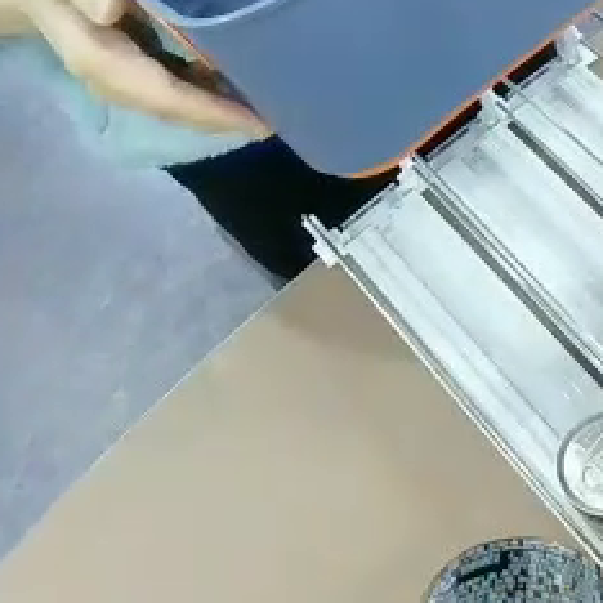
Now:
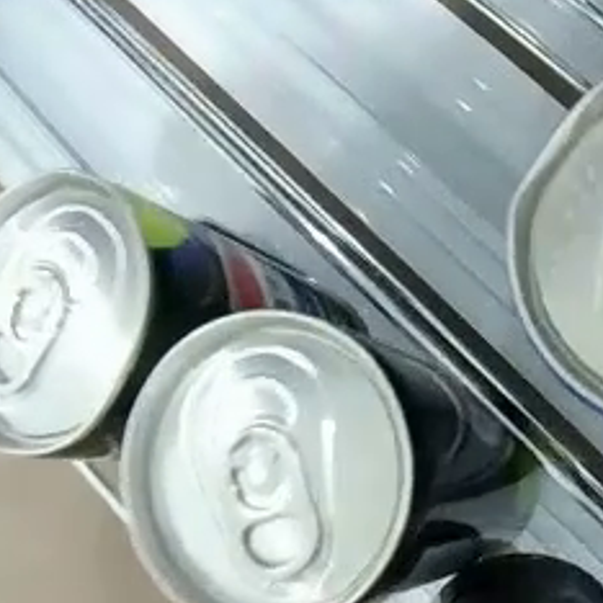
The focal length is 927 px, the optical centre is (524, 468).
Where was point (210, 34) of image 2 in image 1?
[530, 261]
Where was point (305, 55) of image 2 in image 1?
[580, 280]
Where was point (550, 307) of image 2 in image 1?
out of view
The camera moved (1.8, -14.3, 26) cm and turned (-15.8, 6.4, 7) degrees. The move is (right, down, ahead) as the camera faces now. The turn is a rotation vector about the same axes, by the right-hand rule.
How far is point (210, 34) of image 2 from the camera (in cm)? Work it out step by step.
Match in image 1: (530, 261)
Lens distortion: too large to triangulate
Estimated depth ~ 27.0 cm
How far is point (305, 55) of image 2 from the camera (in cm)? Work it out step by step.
Match in image 1: (580, 280)
Lens distortion: too large to triangulate
Estimated depth ~ 26.6 cm
